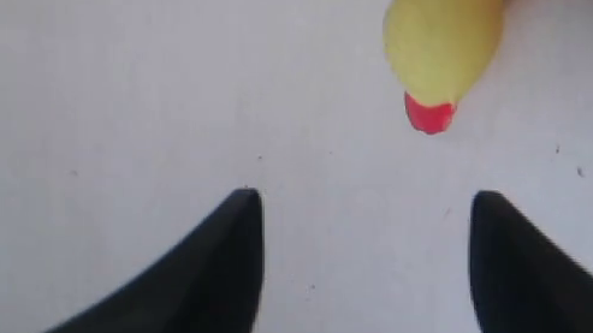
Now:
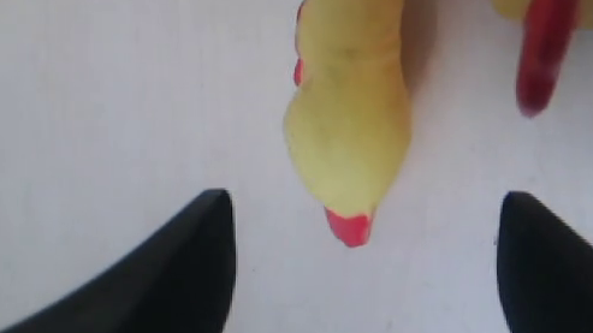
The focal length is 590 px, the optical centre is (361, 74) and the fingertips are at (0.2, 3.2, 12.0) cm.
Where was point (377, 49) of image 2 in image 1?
out of view
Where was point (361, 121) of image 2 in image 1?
[462, 19]
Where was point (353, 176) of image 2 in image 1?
[444, 67]
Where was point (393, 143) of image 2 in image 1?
[485, 44]
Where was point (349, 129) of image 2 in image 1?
[449, 24]
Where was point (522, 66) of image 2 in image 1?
out of view
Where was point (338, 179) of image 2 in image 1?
[430, 69]
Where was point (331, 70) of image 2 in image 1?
out of view
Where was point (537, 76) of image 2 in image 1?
out of view
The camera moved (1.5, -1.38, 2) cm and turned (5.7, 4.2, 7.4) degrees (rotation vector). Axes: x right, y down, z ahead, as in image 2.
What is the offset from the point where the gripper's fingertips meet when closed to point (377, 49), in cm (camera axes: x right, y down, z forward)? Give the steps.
Same point in image 1: out of view, so can't triangulate
Estimated depth ≈ 14.5 cm
Right of the camera = (x - centre x) · depth / focal length = (377 - 361) · 14.5 / 590 = 0.4 cm
Down from the camera = (y - centre y) · depth / focal length = (49 - 74) · 14.5 / 590 = -0.6 cm
From the fingertips = (right, down, depth) - fingertips = (0.4, -0.6, 14.5) - (0.2, 3.2, 12.0) = (0.2, -3.8, 2.5) cm
Is that point where the fingertips would close? no
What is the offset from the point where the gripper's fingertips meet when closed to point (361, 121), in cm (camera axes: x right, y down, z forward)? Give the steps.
Same point in image 1: (462, 19)
Lens distortion: small
Corrected for the turn = (462, 19) rotated by (-5.7, -4.2, -7.4) degrees = (414, 68)
Disparity in x = 414 - 361 = 53 px
Pixels from centre = 414 - 361 = 53 px
Depth = (focal length · move right - pixels from centre · move ahead) / disparity = (590 · 1.5 - 53 · 2) / 53 = (885 - 106) / 53 = 779 / 53 = 14.7 cm
Right of the camera = (x - centre x) · depth / focal length = (361 - 361) · 14.7 / 590 = 0.0 cm
Down from the camera = (y - centre y) · depth / focal length = (121 - 74) · 14.7 / 590 = 1.2 cm
From the fingertips = (right, down, depth) - fingertips = (0.0, 1.2, 14.7) - (0.2, 3.2, 12.0) = (-0.2, -2.0, 2.7) cm
Is that point where the fingertips would close? no
